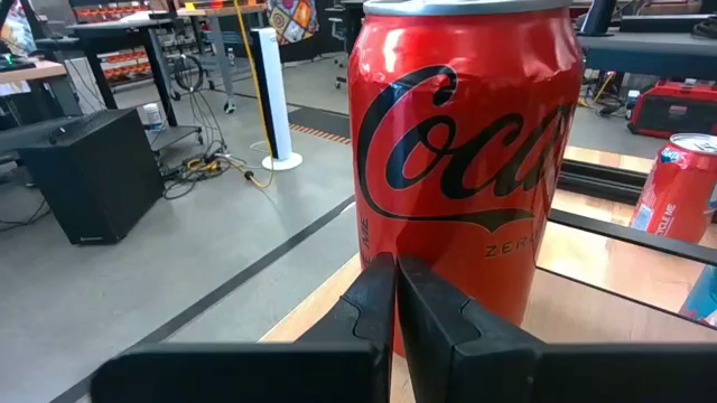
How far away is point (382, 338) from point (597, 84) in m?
4.372

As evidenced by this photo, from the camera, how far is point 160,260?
5.776ft

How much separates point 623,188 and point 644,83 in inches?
135.82

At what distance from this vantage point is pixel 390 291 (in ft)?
0.255

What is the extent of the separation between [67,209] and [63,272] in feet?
0.987

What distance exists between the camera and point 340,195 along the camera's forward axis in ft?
7.309

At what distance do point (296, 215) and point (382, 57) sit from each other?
1.997 meters

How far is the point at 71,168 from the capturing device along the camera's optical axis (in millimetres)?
1638

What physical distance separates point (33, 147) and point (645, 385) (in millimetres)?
2152

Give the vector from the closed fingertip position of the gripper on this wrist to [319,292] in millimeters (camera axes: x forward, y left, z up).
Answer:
(63, 30, -23)

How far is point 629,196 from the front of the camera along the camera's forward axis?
0.490 m

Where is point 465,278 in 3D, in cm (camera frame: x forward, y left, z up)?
(11.3, -3.2, -2.3)

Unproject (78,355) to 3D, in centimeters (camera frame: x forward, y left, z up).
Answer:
(130.4, 102.8, -54.8)

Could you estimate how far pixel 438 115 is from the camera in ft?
0.291

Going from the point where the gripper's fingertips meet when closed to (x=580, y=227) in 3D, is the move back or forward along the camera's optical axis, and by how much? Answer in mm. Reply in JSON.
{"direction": "forward", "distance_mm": 48}

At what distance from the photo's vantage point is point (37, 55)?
7.513ft

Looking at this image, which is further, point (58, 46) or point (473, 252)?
point (58, 46)

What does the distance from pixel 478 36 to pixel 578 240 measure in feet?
1.392

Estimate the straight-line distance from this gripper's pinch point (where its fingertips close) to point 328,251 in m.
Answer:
1.688

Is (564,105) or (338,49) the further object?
(338,49)

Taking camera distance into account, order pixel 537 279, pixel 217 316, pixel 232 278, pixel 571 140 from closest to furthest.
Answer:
1. pixel 537 279
2. pixel 217 316
3. pixel 232 278
4. pixel 571 140

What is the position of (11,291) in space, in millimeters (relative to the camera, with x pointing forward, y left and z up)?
(1597, 1556, -386)

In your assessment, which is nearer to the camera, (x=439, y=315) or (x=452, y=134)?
(x=439, y=315)

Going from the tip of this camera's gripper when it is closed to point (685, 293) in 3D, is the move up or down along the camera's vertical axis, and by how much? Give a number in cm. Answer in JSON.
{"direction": "down", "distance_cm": 6.8}

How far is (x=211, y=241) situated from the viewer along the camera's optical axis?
1873 millimetres

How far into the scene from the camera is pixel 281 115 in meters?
2.453

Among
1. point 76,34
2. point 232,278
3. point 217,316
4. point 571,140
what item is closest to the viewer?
point 217,316
